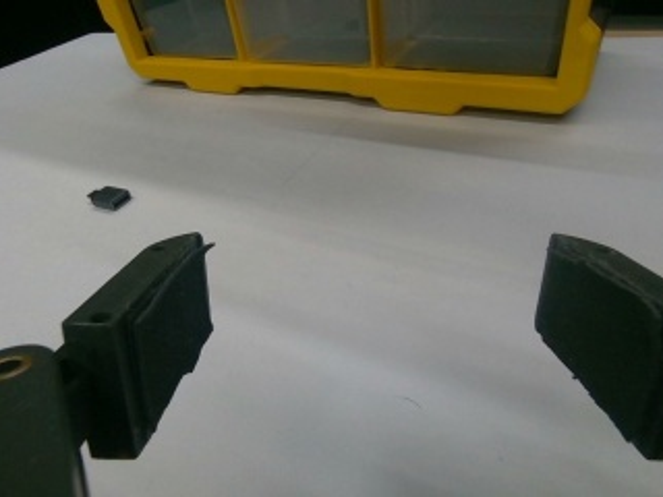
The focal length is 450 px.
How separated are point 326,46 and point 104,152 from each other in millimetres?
180

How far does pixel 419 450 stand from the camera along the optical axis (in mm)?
136

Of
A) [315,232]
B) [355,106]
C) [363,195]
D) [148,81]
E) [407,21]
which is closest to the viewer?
[315,232]

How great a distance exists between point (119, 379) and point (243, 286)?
135mm

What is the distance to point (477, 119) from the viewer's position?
0.299 m

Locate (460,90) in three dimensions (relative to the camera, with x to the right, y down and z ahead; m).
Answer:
(0.083, -0.102, 0.287)

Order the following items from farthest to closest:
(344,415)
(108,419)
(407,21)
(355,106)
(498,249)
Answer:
(355,106), (407,21), (498,249), (344,415), (108,419)

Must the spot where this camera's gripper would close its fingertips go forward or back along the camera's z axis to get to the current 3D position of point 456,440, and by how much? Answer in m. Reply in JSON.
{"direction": "forward", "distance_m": 0.025}

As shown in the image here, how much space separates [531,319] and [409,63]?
20.8 centimetres

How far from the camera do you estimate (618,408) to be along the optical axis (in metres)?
0.075

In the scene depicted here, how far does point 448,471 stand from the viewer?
0.131 m

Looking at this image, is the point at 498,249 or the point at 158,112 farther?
the point at 158,112

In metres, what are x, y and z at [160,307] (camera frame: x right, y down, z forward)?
(-0.029, 0.010, 0.076)

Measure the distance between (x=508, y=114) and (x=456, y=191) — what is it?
9.7 centimetres

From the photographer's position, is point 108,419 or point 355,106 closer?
point 108,419

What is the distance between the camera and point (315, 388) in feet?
0.515

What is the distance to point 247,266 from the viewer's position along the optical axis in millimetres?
212

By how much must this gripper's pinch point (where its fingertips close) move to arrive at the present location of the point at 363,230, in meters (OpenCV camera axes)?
(0.006, -0.015, 0.110)

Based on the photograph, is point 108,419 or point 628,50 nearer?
point 108,419

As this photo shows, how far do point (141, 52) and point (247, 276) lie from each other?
0.324 metres

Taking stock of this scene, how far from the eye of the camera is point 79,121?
387mm

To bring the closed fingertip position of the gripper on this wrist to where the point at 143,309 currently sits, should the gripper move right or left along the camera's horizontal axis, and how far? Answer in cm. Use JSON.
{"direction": "left", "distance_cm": 4.0}

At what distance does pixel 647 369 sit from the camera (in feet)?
0.227

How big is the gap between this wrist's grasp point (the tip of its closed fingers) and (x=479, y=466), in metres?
0.069

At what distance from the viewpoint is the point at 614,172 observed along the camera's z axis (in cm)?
23.4

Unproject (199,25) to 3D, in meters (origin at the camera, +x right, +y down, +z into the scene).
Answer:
(-0.111, -0.188, 0.379)

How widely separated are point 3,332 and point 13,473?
189 millimetres
